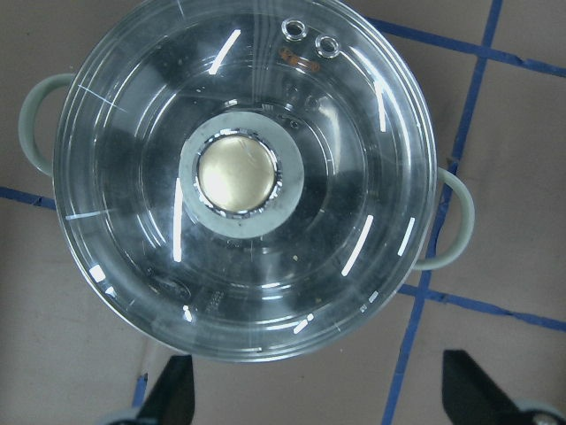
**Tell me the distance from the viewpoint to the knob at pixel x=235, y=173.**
201 millimeters

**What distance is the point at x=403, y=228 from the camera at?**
272 millimeters

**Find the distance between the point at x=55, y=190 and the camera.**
254 millimeters

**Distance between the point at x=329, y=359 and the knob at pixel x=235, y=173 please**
271 millimeters

